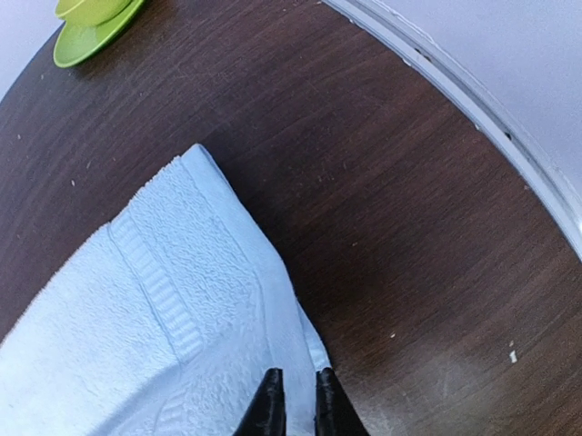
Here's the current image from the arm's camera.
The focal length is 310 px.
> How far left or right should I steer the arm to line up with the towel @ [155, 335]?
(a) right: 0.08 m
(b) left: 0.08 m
(b)
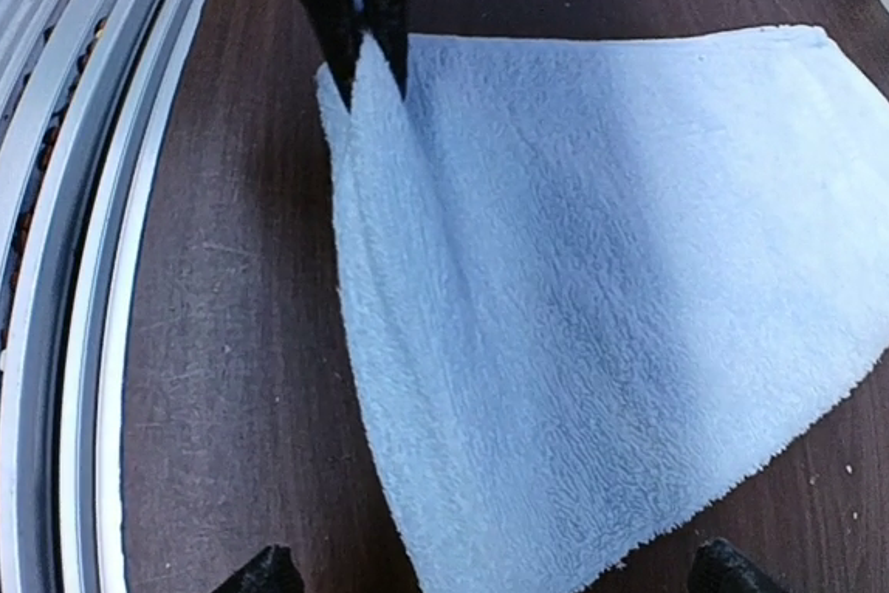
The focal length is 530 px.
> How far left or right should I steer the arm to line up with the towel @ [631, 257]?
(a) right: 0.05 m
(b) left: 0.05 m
(a)
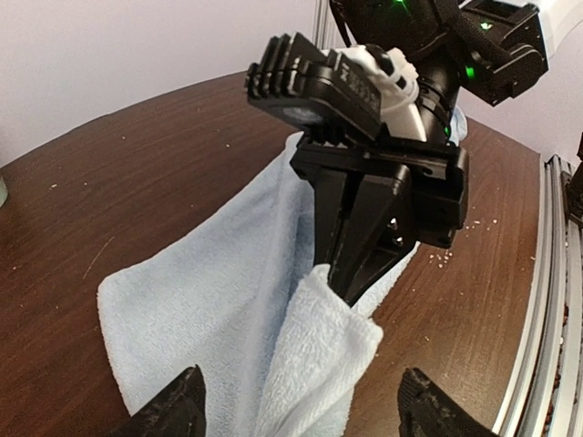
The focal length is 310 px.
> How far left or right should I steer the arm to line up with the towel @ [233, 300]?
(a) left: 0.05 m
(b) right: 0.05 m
(a)
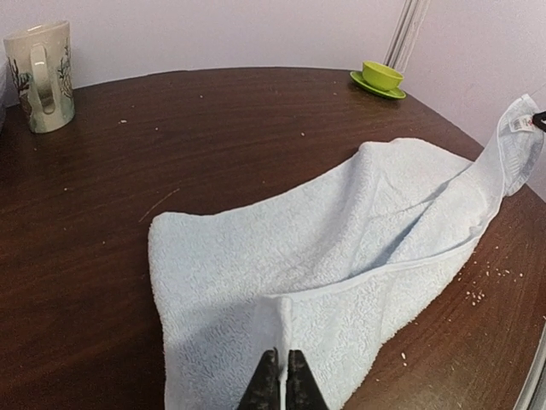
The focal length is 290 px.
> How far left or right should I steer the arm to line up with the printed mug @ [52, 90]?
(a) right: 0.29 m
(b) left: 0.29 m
(b)
